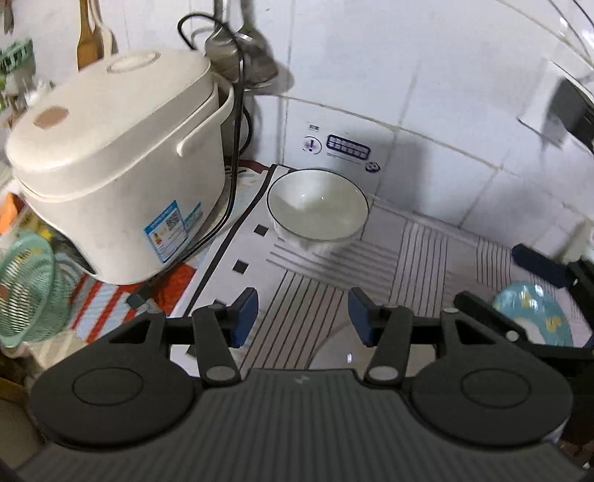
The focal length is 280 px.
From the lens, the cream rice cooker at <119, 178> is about 17.5 centimeters away.
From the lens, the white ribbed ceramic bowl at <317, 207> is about 37.2 centimeters away.
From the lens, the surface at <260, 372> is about 6.1 centimeters away.
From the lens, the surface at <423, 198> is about 38.0 centimeters away.
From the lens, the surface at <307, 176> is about 35.3 centimeters away.
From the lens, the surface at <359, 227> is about 31.7 centimeters away.
